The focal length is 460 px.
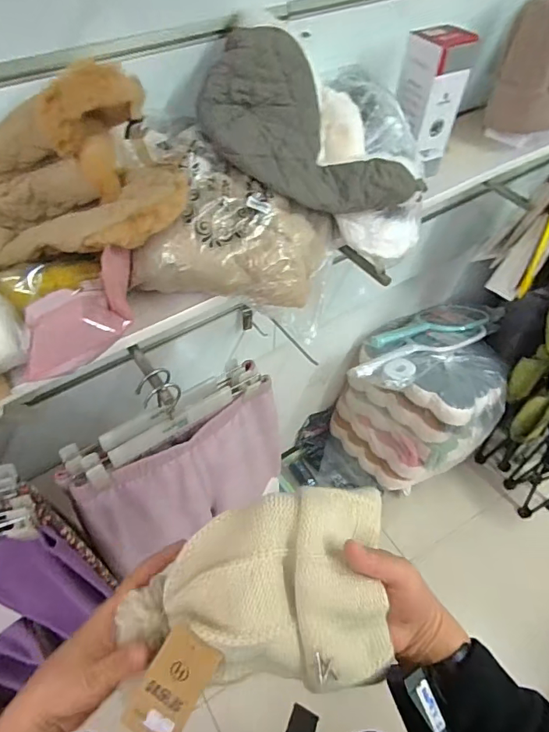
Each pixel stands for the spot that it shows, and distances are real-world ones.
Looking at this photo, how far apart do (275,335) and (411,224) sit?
20.18 inches

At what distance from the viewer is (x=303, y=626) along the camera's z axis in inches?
13.99

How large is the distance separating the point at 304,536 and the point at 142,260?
1.352ft

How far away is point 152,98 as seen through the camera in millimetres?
637

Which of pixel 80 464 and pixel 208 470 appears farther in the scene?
pixel 208 470

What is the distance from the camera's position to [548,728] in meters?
0.364

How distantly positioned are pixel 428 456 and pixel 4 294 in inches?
51.16

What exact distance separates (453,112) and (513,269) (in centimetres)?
58.4

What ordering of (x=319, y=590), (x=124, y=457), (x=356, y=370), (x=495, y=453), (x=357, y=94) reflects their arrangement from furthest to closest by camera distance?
(x=495, y=453), (x=356, y=370), (x=357, y=94), (x=124, y=457), (x=319, y=590)

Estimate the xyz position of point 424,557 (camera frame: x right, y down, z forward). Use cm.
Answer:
(58.3, 74.6, 175.2)

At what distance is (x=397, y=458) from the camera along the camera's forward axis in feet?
5.192

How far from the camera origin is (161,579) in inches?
16.37

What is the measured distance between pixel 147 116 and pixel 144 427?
427 millimetres

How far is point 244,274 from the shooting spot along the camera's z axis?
62.6 centimetres

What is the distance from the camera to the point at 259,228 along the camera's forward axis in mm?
629

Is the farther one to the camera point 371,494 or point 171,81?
point 171,81

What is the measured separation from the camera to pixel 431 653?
15.56 inches

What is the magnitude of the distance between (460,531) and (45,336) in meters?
1.726

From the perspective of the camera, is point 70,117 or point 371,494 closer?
point 371,494

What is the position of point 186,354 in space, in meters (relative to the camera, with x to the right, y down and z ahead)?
(-0.199, -0.024, 1.026)

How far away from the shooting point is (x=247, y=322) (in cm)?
104.6

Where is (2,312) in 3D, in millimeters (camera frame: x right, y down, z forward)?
(-306, -59, 510)

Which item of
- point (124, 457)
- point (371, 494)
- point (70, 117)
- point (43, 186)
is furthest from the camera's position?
point (124, 457)
